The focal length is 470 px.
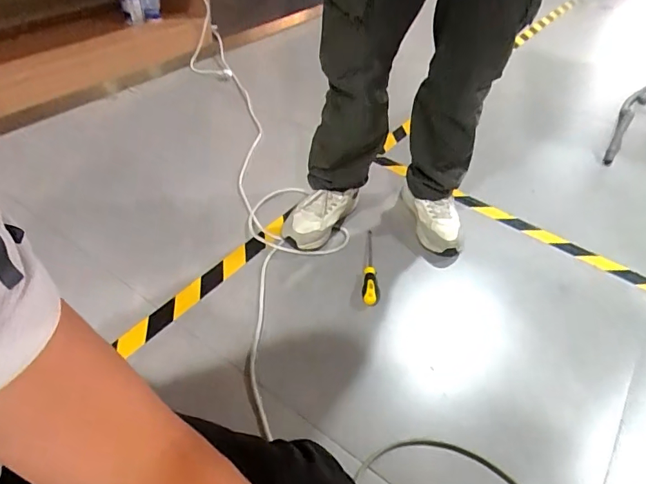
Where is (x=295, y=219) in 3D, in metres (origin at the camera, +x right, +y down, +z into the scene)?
(-0.064, -0.053, 1.092)

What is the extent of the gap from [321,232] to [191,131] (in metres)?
0.650

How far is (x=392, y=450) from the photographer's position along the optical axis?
2.519 feet

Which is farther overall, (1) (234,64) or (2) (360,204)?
(1) (234,64)

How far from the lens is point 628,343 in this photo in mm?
944

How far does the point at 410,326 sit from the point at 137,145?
912mm

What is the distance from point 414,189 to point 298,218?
0.297 metres

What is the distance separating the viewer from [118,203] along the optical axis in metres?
1.155

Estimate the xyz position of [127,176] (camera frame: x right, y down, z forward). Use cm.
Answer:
(-52.4, -17.6, 123.7)

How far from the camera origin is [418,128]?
42.31 inches

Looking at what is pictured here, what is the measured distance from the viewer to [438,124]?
3.470 feet

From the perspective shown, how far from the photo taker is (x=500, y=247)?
3.693ft

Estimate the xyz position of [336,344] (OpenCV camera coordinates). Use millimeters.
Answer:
(26, 195, 883)

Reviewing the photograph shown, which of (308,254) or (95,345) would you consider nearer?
(95,345)

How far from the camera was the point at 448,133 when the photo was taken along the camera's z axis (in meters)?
1.058

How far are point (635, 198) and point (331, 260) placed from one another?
919mm

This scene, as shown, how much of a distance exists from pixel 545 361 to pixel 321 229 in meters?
0.539

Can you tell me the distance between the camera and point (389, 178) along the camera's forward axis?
1345 millimetres

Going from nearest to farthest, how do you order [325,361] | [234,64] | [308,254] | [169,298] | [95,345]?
[95,345] < [325,361] < [169,298] < [308,254] < [234,64]

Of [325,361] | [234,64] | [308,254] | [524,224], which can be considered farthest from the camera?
[234,64]

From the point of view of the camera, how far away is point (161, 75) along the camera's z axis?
1617 millimetres

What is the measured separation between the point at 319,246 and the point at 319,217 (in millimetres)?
67
